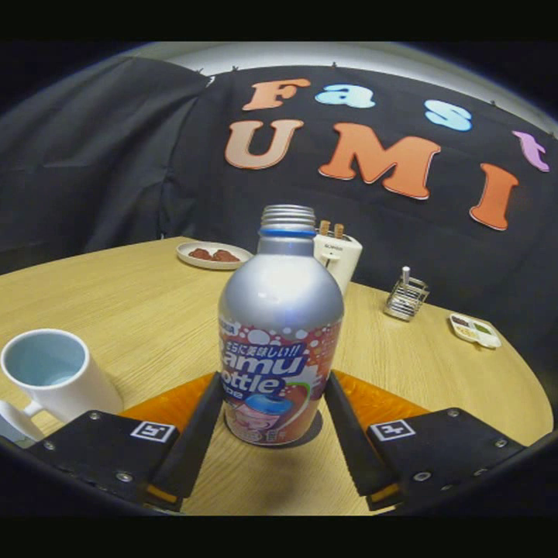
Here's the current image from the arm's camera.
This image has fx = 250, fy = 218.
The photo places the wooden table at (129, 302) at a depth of 36.8 cm.
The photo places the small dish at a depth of 42.7 cm.
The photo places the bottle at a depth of 10.8 cm.
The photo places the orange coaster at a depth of 9.9 cm.
